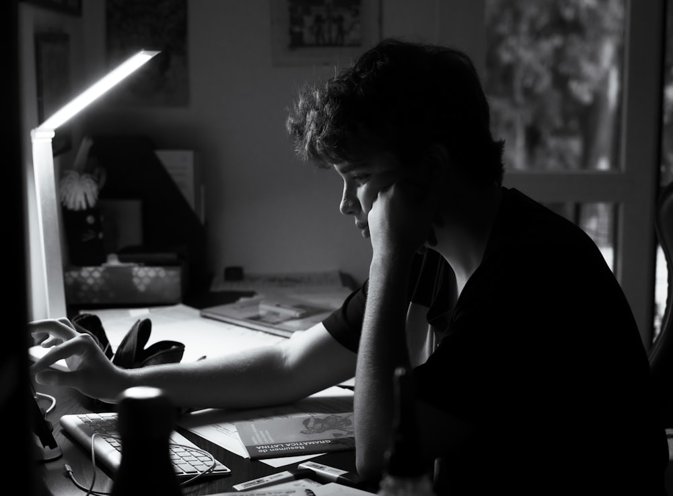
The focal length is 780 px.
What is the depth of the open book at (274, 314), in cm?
188.0
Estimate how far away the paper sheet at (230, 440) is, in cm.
128.7
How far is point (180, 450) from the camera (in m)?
1.090
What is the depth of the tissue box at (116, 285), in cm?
206.2
